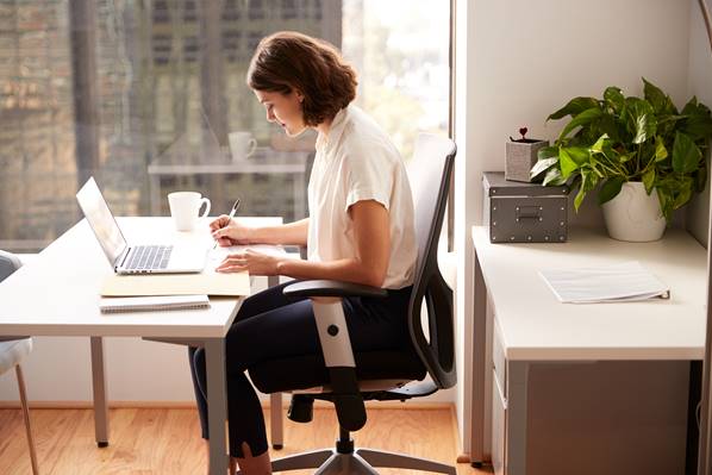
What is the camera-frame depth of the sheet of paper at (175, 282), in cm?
252.5
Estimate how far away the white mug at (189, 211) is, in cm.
312.9
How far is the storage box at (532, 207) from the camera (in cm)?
297.1
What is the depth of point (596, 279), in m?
2.486
